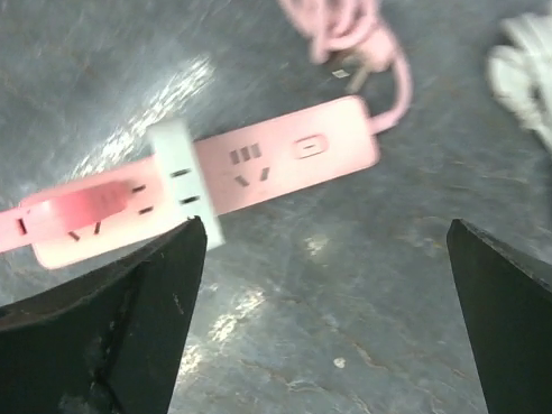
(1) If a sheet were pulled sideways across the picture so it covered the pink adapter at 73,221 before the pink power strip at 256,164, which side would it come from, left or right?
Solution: left
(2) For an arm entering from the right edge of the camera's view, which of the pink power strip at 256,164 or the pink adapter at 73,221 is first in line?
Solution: the pink power strip
